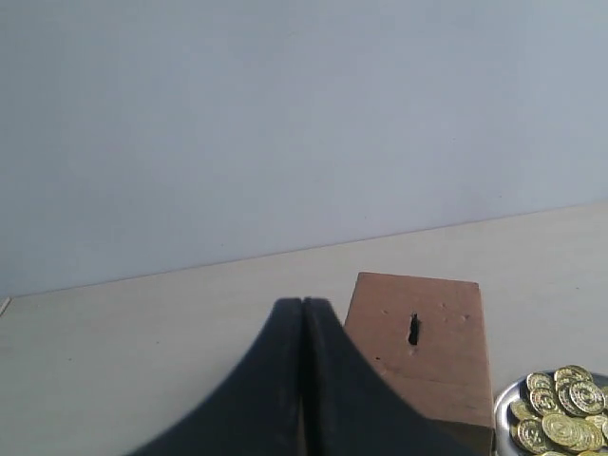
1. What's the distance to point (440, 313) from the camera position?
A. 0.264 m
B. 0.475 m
B
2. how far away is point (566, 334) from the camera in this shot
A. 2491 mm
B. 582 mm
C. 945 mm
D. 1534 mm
B
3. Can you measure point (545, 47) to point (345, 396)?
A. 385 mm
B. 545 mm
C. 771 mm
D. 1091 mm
C
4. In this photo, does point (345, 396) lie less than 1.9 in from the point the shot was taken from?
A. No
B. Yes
A
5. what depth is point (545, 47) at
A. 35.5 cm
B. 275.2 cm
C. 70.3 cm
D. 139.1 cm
C
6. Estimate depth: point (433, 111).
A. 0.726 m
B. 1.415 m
A
